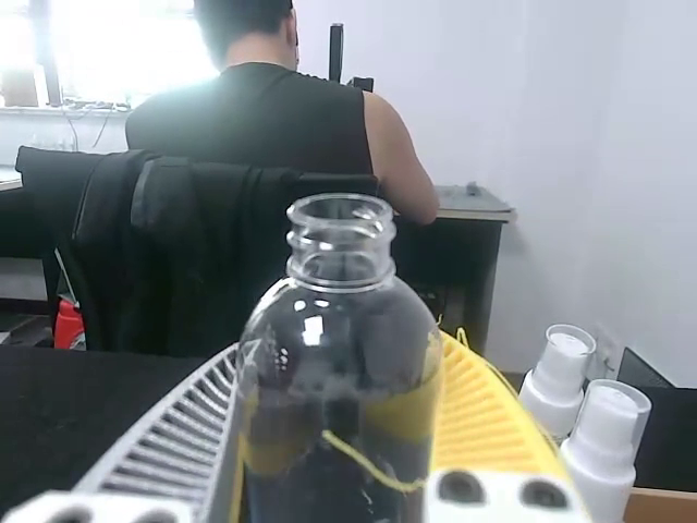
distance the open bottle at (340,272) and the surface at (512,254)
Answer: 180.2 centimeters
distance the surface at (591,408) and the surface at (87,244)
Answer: 66.6 centimeters
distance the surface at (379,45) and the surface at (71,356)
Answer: 162.8 centimeters
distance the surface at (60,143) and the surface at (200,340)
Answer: 163.4 centimeters
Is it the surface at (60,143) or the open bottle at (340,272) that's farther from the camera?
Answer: The surface at (60,143)
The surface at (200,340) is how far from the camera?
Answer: 67.0 centimeters
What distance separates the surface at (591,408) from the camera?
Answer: 14.7 centimeters
